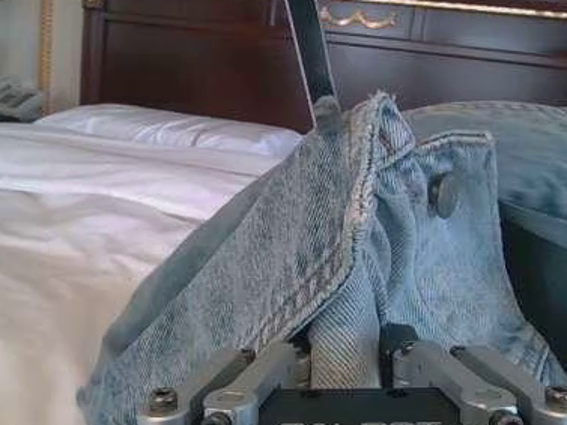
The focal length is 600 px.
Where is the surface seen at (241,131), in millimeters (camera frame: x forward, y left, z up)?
(1754, 122, 238)

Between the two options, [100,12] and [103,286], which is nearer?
[103,286]

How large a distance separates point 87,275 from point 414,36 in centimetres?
140.0

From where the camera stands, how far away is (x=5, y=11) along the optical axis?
2.317 metres

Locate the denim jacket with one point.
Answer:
(427, 241)

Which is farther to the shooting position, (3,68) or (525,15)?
(3,68)

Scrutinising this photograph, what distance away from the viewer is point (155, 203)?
0.945 m

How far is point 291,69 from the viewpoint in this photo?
6.356 feet

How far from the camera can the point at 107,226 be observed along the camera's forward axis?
0.827 meters

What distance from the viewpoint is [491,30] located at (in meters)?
1.707

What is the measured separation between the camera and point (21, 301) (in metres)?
0.564

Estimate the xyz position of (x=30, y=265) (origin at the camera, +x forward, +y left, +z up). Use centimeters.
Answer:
(68.1, 28.4, -6.0)

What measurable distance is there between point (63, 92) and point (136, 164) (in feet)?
4.543

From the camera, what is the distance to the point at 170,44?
205.2 centimetres

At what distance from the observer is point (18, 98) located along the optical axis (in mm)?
2101

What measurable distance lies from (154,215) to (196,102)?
124.0cm

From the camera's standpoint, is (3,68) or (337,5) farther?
(3,68)

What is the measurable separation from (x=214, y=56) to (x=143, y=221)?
50.21 inches

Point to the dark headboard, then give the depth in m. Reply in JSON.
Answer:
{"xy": [202, 42], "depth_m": 2.012}
